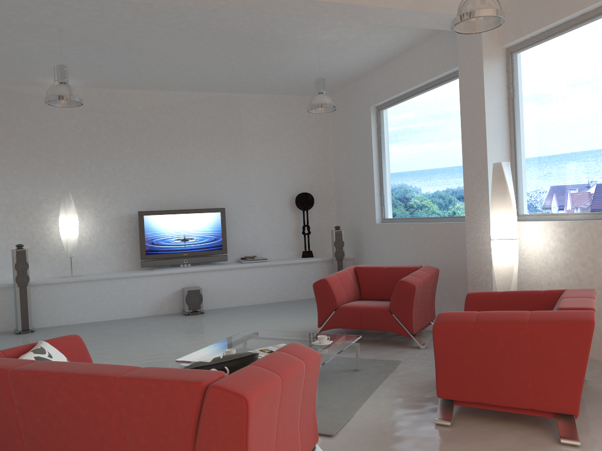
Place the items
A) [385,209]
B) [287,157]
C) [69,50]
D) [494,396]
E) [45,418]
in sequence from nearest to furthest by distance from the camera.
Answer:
[45,418] < [494,396] < [69,50] < [385,209] < [287,157]

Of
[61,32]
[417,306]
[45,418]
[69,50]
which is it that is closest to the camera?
[45,418]

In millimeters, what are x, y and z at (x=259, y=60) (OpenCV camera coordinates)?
(-559, -2233, 7035)

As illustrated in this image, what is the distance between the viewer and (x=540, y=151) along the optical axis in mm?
5108

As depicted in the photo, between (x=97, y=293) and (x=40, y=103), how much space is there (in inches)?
118

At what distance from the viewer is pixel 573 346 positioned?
296 centimetres

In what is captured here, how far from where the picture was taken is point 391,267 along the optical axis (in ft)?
19.7

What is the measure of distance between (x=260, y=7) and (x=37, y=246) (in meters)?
5.18

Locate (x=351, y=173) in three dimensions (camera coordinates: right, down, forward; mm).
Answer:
(846, -876, 8775)

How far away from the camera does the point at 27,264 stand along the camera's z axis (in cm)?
689

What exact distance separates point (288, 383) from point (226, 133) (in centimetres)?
691

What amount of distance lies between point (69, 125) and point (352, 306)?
530cm

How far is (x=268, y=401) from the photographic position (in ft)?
7.01

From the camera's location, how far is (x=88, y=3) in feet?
16.4

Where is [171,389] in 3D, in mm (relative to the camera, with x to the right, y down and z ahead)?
(-508, 644, 2051)

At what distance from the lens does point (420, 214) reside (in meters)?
7.12

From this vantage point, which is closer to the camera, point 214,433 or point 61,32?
point 214,433

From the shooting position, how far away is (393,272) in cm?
594

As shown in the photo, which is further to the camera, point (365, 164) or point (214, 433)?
point (365, 164)

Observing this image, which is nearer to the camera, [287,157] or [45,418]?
[45,418]

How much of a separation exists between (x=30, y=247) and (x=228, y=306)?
3067 mm

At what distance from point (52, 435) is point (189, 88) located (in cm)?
683

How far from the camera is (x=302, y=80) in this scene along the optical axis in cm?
817
